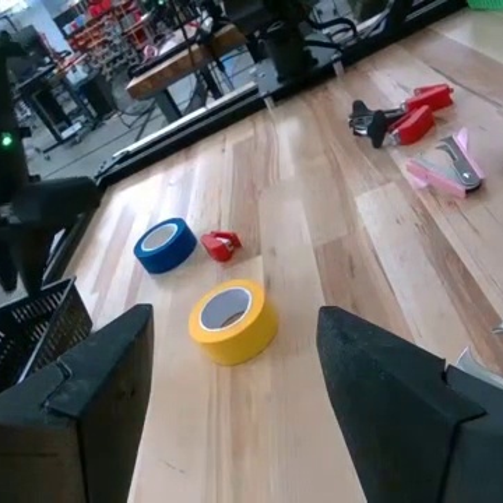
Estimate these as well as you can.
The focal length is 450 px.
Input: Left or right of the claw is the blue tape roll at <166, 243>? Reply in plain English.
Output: Left, judging by the image.
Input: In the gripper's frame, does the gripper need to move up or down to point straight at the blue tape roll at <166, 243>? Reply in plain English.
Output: Go down.
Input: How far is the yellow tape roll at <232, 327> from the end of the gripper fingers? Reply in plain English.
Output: My estimate: 19.5 centimeters.
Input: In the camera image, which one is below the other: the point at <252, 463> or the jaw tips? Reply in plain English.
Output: In the camera image, the point at <252, 463> is below the jaw tips.
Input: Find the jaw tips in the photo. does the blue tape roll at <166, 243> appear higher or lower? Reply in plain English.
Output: The blue tape roll at <166, 243> is higher in the photo.
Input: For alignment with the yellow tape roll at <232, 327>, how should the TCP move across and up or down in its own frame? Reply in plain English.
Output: It's 0.9 centimeters right and 9.3 centimeters down.
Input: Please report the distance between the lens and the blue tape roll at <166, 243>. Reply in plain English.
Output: Somewhere near 44.8 centimeters.
